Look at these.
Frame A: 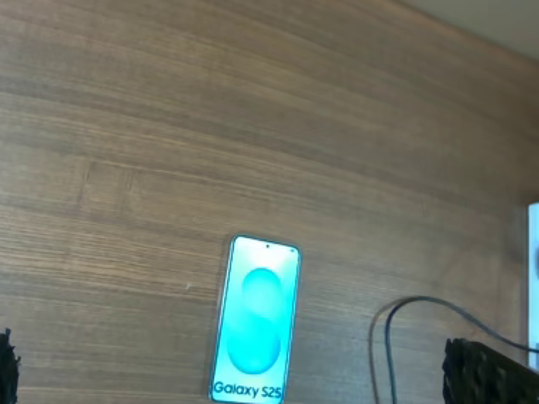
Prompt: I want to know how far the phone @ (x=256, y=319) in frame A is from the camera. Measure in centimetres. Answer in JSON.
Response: {"estimate_cm": 41.7}

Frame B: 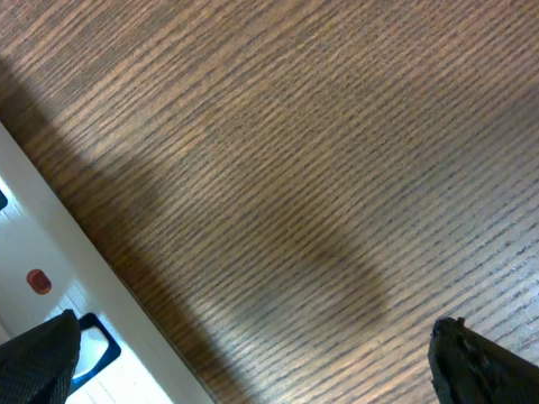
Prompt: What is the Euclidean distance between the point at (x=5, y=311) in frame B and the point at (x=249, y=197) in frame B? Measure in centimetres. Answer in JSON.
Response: {"estimate_cm": 7.7}

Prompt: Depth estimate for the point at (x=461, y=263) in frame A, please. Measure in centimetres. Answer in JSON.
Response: {"estimate_cm": 54.6}

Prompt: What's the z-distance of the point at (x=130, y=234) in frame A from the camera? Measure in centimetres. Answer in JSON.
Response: {"estimate_cm": 39.1}

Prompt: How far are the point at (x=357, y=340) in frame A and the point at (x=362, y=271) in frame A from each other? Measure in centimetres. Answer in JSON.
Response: {"estimate_cm": 7.0}

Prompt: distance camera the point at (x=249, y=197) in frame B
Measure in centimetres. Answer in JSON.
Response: {"estimate_cm": 11.5}

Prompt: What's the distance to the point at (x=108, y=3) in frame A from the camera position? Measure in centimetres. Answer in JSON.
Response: {"estimate_cm": 41.9}

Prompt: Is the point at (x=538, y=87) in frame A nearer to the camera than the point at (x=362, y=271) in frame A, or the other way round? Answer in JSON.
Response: {"estimate": "point at (x=362, y=271) in frame A"}

